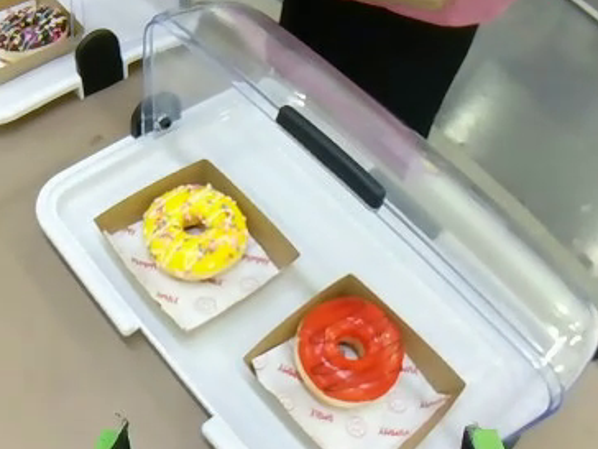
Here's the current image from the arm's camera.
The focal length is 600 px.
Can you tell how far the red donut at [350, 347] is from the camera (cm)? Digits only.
48
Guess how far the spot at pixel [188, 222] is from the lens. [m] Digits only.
0.54
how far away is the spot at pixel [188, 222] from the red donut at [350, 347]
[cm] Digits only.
19
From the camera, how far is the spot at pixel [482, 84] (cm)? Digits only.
229
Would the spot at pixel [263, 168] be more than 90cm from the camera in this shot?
no
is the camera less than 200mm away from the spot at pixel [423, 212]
no
